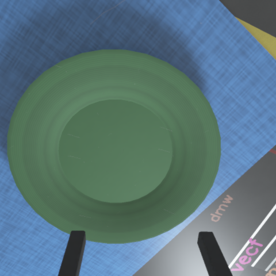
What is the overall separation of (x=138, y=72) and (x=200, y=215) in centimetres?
17.2

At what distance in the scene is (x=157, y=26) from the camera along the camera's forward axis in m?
0.192

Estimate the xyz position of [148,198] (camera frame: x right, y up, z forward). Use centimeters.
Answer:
(1.1, -6.3, 24.4)

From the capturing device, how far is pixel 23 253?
0.268 m

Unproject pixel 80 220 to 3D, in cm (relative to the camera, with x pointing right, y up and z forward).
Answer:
(-6.0, -8.4, 24.0)

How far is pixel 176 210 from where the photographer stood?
240mm

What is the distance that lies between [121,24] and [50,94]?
8.1 cm

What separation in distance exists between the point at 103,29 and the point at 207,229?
0.233 metres

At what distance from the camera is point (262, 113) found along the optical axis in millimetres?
224

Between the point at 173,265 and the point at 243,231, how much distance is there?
0.093 m

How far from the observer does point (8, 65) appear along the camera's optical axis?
0.640ft

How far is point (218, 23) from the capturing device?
19.4cm

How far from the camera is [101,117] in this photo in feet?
0.695

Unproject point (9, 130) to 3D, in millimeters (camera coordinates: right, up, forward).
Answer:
(-110, 7, 197)

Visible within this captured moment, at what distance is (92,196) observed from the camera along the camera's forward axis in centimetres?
24.1

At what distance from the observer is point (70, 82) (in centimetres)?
19.0

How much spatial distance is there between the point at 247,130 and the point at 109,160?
0.442 ft
